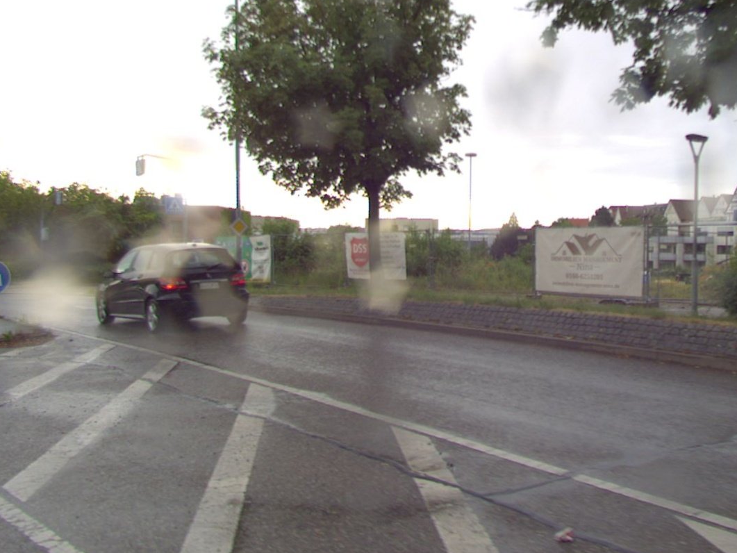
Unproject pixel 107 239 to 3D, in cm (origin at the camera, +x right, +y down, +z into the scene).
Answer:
(-1960, -282, 5537)

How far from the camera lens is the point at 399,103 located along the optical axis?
1590 cm

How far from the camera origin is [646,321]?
890cm

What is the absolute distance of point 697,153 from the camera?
1136 centimetres

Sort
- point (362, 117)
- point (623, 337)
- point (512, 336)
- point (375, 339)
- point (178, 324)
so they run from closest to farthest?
point (623, 337) → point (512, 336) → point (375, 339) → point (178, 324) → point (362, 117)

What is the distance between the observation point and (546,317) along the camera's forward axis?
1024 centimetres

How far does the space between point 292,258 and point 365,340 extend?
1787 centimetres

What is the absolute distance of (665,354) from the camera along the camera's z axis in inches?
322

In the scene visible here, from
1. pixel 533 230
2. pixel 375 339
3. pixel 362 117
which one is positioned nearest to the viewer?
pixel 375 339

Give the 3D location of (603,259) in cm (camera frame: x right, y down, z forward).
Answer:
(609, -41, 1740)

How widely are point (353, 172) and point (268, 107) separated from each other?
6.97ft

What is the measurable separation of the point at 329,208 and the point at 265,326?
416 cm

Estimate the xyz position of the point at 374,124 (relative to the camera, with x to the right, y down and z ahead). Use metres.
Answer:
(0.14, -3.33, 15.52)

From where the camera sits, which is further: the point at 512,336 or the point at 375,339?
the point at 375,339

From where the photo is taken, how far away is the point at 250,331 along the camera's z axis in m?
12.7

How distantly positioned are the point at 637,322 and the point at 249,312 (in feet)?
22.3

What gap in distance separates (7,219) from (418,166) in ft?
152

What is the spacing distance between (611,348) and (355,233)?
761 inches

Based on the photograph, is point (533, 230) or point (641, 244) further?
point (533, 230)

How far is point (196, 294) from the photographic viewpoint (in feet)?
40.2

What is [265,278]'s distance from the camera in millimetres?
13260

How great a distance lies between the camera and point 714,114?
10.5 metres
